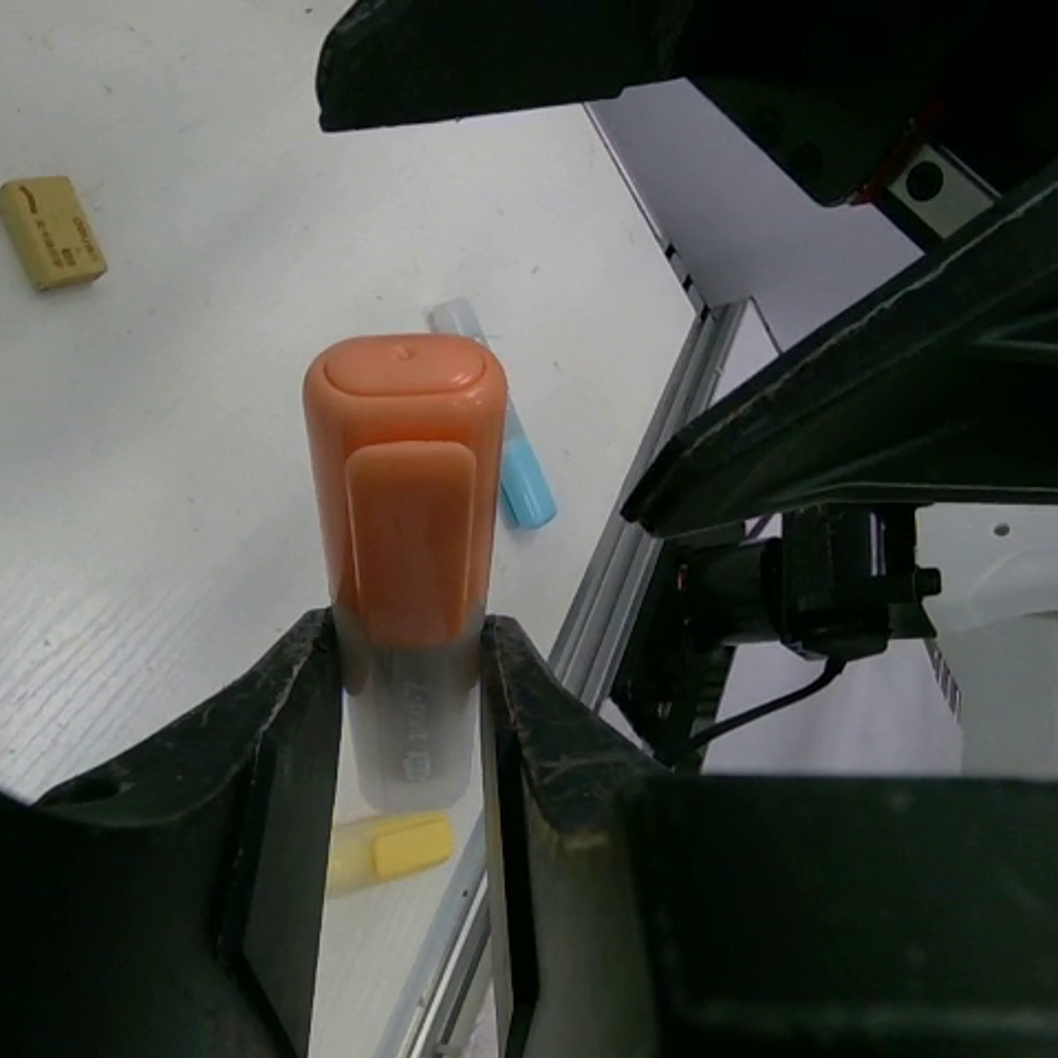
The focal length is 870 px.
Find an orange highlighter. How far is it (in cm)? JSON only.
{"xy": [404, 408], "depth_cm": 9.5}
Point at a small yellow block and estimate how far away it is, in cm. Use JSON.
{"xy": [42, 214], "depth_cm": 27.1}
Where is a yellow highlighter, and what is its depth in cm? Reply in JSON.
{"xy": [380, 849], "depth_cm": 32.3}
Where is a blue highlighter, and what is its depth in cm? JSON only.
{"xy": [527, 494], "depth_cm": 42.5}
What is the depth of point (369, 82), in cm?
12.1
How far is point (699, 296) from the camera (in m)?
0.678
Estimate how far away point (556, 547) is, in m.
0.462
